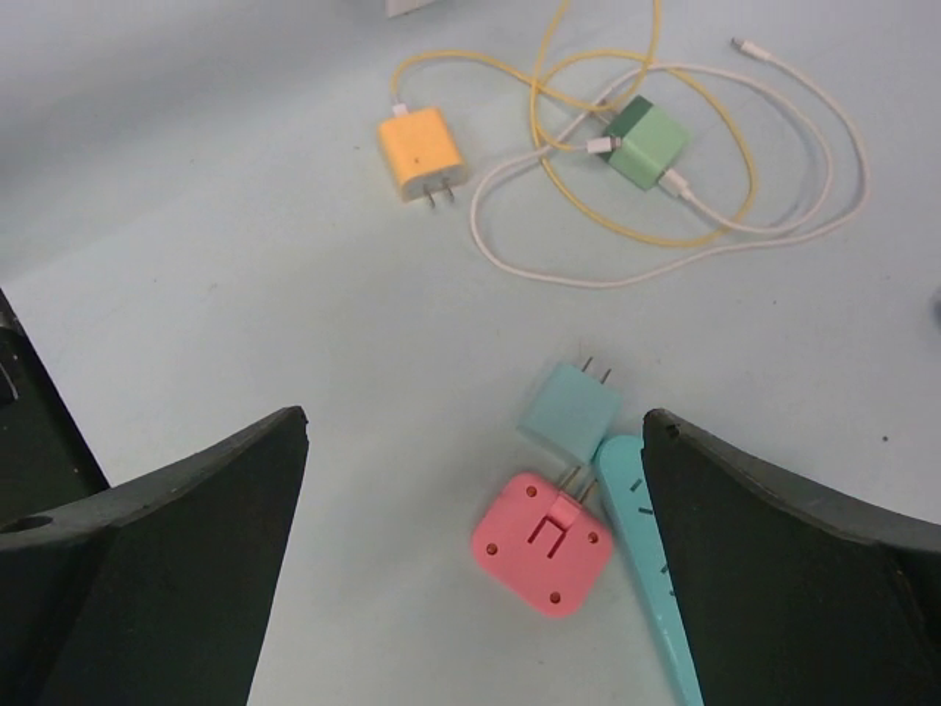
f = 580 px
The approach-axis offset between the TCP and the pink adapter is 3.2 centimetres.
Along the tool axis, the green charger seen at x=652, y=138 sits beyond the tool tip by 25.2 centimetres.
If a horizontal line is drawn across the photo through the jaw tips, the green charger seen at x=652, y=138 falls above it.
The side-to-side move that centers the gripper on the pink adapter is 3.2 centimetres to the right.
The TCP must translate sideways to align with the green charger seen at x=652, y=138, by 11.1 centimetres to the right.
